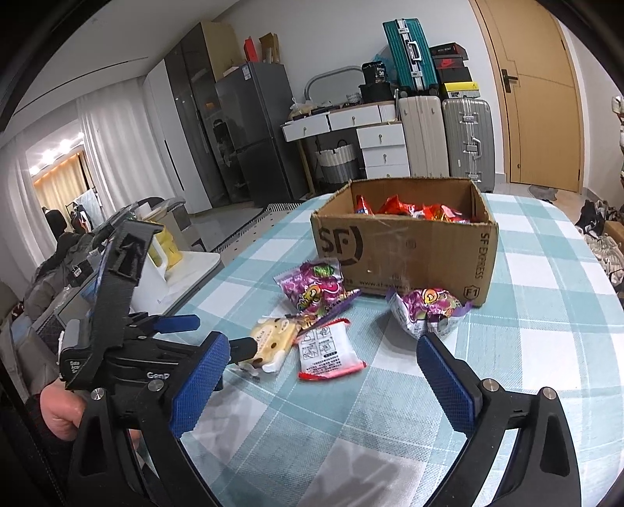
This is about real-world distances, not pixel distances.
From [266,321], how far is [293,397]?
9.8 cm

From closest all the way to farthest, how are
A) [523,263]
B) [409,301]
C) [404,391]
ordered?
[404,391] → [409,301] → [523,263]

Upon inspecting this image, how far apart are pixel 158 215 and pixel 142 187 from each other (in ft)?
7.52

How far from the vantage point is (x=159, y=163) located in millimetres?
2576

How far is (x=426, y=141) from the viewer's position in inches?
54.24

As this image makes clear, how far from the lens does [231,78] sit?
153.1 centimetres

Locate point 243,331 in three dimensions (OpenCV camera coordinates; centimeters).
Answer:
(-10.4, 8.0, 29.4)

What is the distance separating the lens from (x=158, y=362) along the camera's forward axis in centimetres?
11.8

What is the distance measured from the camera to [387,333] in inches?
9.45

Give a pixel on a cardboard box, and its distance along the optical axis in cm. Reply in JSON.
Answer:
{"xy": [405, 250], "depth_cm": 22.7}

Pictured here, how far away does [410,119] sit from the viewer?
132.9cm

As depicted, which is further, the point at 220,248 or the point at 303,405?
the point at 220,248

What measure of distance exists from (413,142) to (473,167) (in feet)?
1.52

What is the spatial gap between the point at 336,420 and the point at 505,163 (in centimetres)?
236.3

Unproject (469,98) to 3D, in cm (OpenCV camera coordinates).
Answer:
(97.2, -114.4, 106.1)

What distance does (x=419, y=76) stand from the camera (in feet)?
3.69

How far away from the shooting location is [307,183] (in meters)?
2.23

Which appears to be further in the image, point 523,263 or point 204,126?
point 204,126
